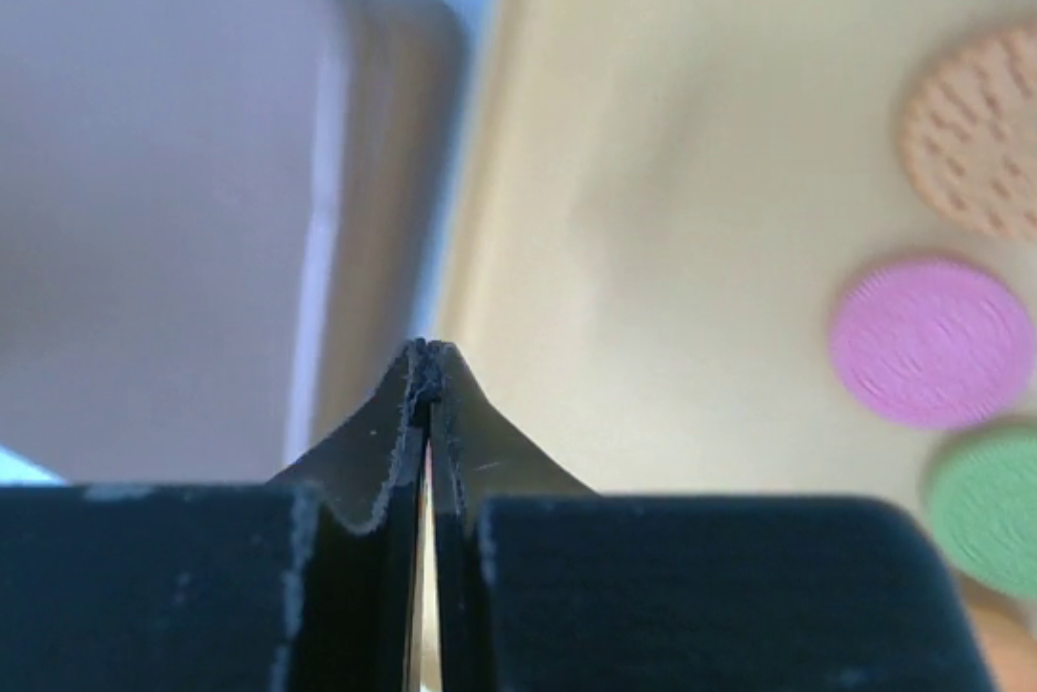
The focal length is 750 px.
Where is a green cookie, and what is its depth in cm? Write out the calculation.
Position in the image: (990, 505)
Endpoints: (980, 432), (980, 582)
Span in pixels = 582 - 432 = 150 px
True span ≈ 4.1 cm
Depth = focal length * true span / span in pixels = 750 * 4.1 / 150 = 20.5 cm
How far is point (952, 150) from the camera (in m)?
0.172
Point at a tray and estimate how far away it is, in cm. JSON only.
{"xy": [675, 190], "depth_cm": 21.2}
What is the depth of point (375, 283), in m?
0.226
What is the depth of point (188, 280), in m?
0.213
